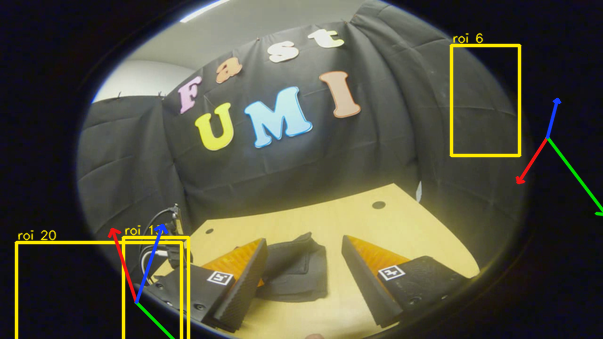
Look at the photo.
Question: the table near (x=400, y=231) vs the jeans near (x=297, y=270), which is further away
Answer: The table.

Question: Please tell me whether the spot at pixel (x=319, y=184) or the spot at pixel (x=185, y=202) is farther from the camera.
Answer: I'd go with the spot at pixel (x=185, y=202).

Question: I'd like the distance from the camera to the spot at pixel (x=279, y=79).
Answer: Around 27.3 inches.

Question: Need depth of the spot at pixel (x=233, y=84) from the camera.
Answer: Somewhere near 28.8 inches.

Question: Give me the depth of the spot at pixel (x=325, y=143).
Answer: Maybe 30.1 inches.

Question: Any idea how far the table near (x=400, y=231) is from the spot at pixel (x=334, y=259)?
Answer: About 8.7 inches apart.

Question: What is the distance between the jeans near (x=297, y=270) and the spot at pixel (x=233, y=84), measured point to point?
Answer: roughly 43.6 inches

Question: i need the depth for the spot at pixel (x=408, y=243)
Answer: Close to 11.5 inches.

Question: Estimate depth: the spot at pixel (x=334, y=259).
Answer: 13.3 inches.

